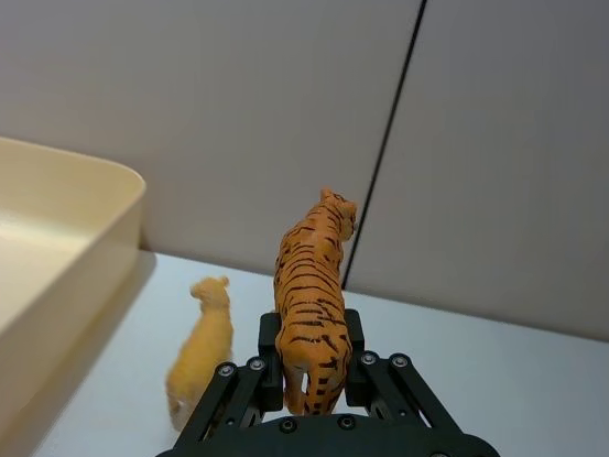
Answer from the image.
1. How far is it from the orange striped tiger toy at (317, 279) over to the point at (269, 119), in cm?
Approximately 21.3 cm.
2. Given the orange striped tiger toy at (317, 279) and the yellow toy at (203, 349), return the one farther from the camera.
The yellow toy.
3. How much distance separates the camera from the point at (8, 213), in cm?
Approximately 38.5 cm.
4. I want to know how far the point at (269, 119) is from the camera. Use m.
Approximately 0.346 m.
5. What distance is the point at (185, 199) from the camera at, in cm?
Approximately 38.6 cm.
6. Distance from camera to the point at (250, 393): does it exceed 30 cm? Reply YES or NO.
NO.
